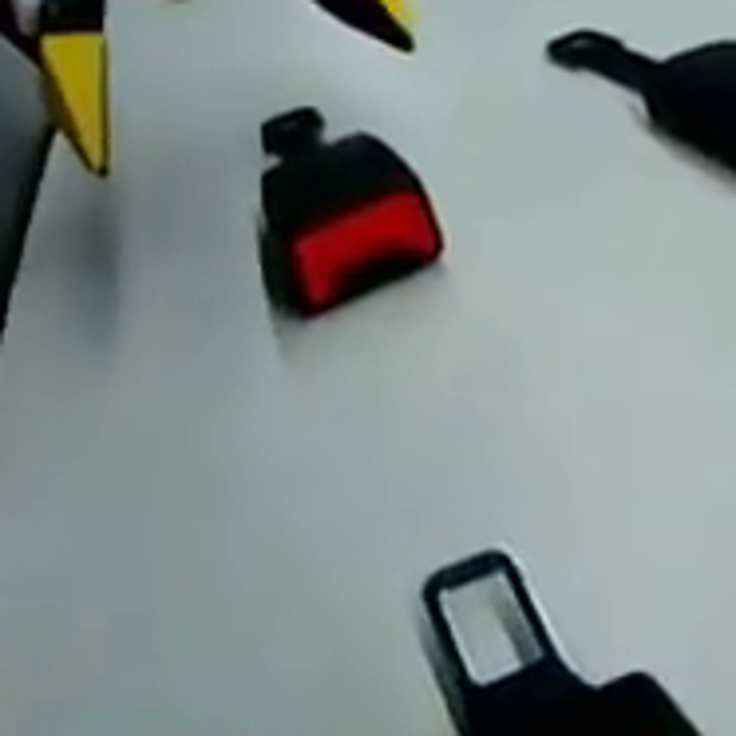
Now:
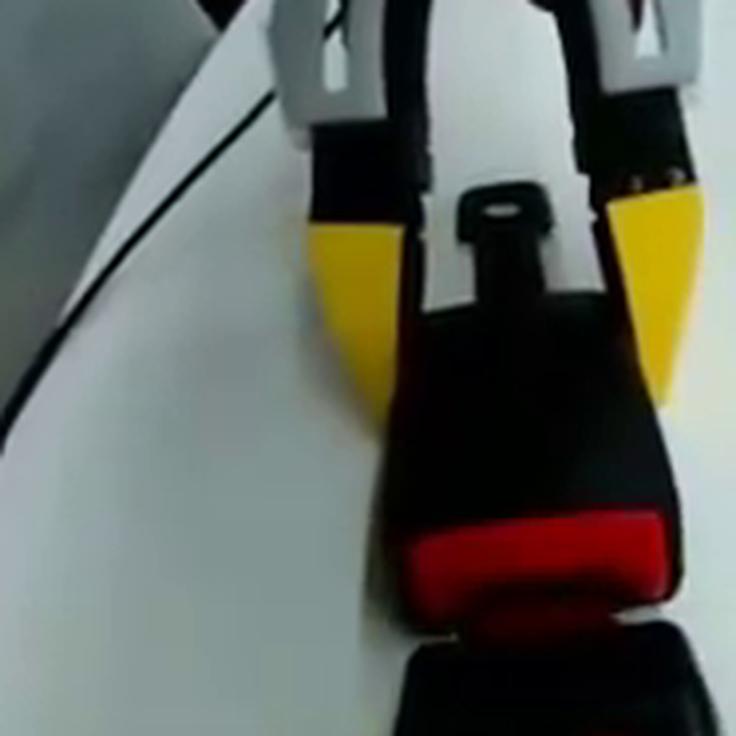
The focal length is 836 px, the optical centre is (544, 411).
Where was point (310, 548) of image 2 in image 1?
[206, 325]
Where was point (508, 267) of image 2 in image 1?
[299, 146]
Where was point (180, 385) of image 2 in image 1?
[102, 282]
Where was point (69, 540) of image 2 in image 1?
[49, 381]
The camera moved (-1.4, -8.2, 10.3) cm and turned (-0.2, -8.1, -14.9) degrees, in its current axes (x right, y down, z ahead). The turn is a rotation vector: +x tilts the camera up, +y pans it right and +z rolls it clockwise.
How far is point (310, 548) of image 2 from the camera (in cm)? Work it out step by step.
Same point in image 1: (206, 325)
Lens distortion: too large to triangulate
Estimated depth ≈ 17.1 cm
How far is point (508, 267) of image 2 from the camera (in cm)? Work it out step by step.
Same point in image 1: (299, 146)
Lens distortion: too large to triangulate
Estimated depth ≈ 21.8 cm
